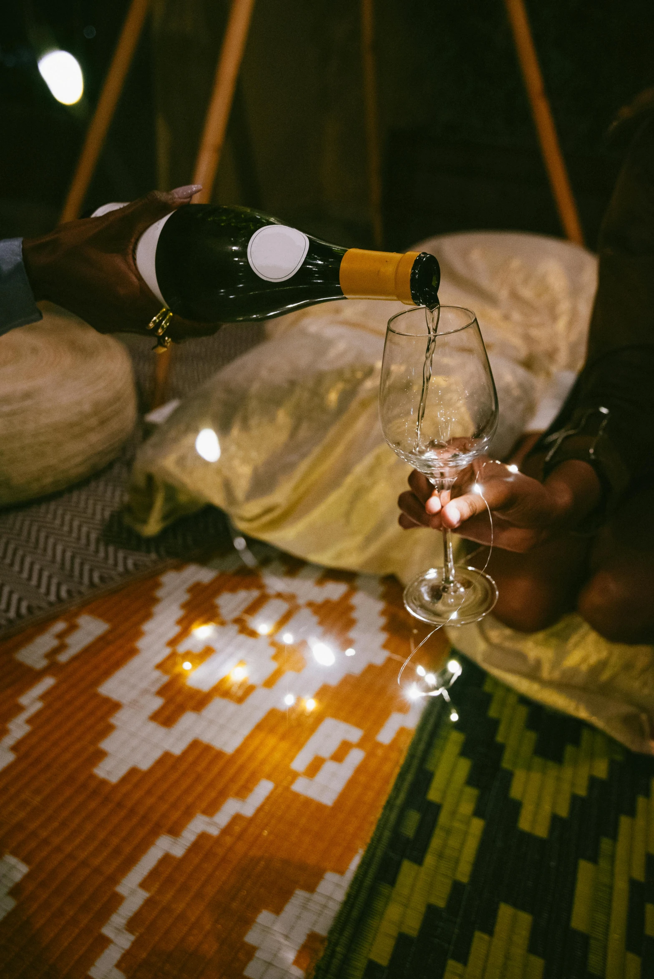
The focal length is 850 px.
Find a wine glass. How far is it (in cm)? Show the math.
Pixel: (441, 436)
Opposite edges: (432, 309), (452, 624)
Apparent size = sqrt((452 - 432)^2 + (624 - 309)^2) = 316 px
Real size ≈ 22.7 cm
Distance = focal length * real size / apparent size = 850 * 22.7 / 316 = 61.1 cm
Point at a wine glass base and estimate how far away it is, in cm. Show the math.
Pixel: (449, 598)
Opposite edges: (404, 600), (496, 593)
Apparent size = sqrt((496 - 404)^2 + (600 - 593)^2) = 92 px
Real size ≈ 8.3 cm
Distance = focal length * real size / apparent size = 850 * 8.3 / 92 = 76.7 cm
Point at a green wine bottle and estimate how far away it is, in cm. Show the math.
Pixel: (268, 268)
Opposite edges: (136, 256), (438, 280)
Apparent size = sqrt((438 - 136)^2 + (280 - 256)^2) = 303 px
Real size ≈ 20.0 cm
Distance = focal length * real size / apparent size = 850 * 20.0 / 303 = 56.1 cm
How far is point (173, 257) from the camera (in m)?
0.56
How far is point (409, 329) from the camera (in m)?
0.60
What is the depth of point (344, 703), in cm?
83.6
